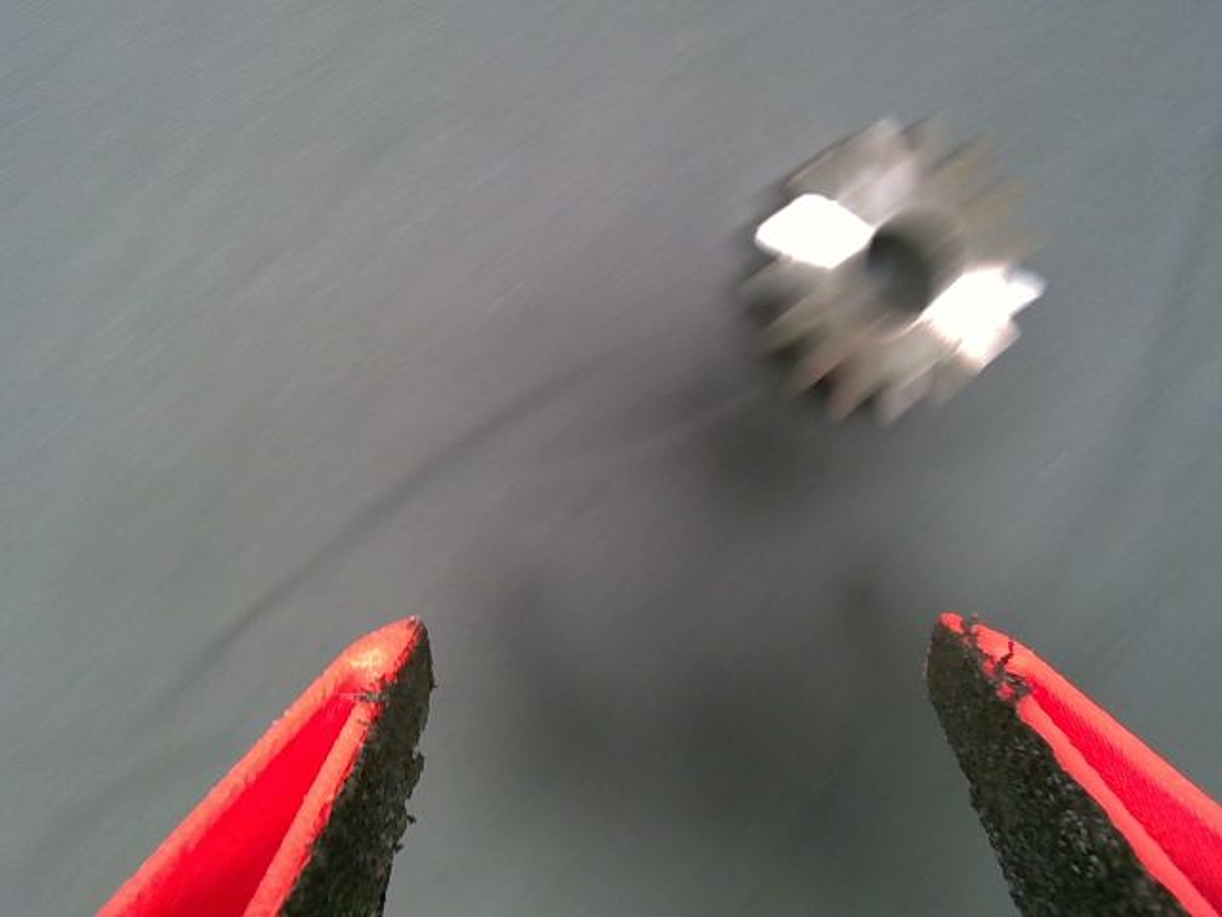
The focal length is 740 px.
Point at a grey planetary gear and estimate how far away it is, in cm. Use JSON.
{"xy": [892, 287], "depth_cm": 11.4}
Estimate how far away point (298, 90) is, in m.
0.12
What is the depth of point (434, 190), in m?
0.12
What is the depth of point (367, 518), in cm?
13.8
